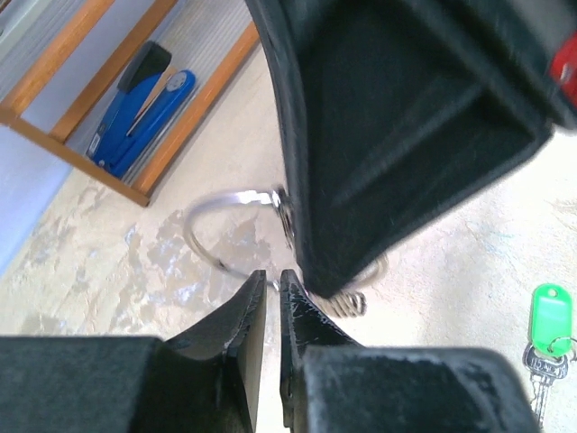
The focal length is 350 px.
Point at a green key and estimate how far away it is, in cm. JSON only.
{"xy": [552, 317], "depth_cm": 23.9}
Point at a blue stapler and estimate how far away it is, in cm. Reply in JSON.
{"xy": [124, 133], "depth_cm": 38.4}
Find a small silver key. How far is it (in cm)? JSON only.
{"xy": [547, 370], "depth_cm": 23.1}
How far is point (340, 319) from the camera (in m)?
0.282
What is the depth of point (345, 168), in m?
0.093
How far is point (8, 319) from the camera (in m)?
0.380
